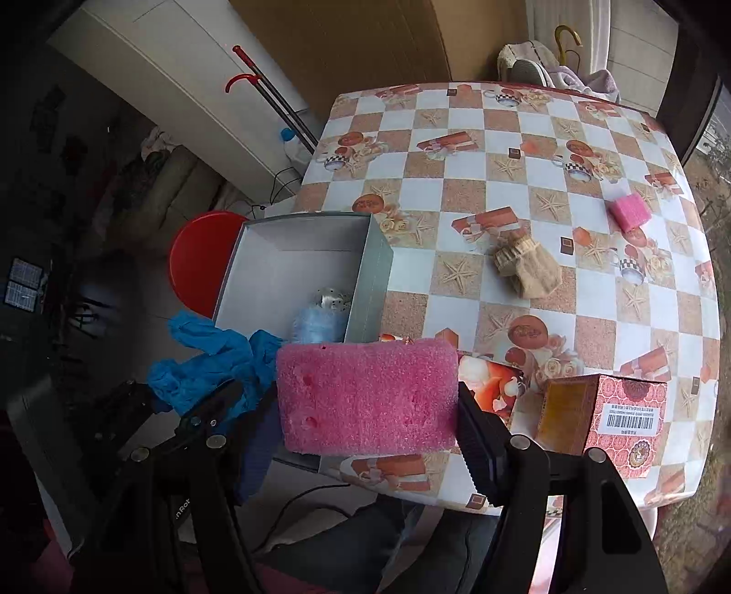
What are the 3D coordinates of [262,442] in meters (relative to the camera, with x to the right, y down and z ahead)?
(-0.036, 0.043, 0.082)

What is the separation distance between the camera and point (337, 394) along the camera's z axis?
0.327ft

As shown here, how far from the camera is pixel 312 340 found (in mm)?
303

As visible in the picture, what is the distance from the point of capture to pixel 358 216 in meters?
0.307

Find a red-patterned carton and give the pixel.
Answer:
(611, 416)

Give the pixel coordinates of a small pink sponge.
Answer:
(630,212)

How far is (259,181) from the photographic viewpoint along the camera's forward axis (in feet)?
3.640

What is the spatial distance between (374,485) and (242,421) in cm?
29.5

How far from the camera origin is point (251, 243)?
0.387 meters

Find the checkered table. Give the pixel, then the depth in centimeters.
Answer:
[502, 137], 36.7 centimeters

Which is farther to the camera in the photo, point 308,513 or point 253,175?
point 253,175

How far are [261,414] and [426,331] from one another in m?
0.278

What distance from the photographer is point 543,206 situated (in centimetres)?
32.4

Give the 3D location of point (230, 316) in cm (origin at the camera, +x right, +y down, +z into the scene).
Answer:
(-19.5, 0.6, 36.7)

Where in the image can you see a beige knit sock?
(530, 267)

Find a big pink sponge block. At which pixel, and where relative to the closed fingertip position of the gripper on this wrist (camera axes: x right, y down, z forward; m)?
(366, 398), offset (-0.002, -0.005, -0.030)

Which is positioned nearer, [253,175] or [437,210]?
[437,210]

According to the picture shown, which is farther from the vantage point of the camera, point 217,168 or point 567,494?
point 217,168

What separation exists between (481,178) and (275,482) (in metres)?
1.183

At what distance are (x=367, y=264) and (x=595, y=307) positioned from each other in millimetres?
294

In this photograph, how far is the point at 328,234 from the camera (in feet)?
1.201

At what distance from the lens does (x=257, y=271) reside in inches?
16.16
